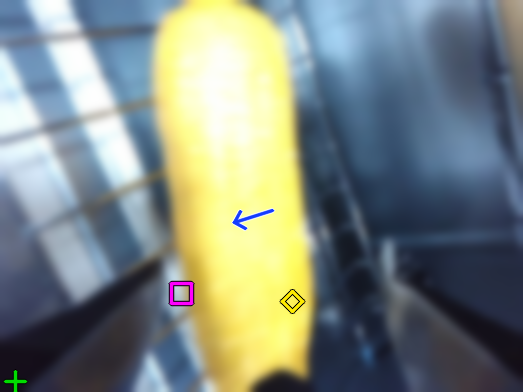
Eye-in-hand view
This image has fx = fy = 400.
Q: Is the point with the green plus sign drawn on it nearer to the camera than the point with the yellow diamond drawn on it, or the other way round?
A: point with the green plus sign drawn on it
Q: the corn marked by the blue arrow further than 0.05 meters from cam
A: Yes
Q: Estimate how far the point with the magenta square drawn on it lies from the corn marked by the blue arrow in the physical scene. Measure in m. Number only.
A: 0.096
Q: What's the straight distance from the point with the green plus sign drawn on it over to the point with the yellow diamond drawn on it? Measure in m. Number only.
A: 0.076
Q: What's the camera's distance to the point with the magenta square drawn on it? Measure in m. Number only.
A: 0.199
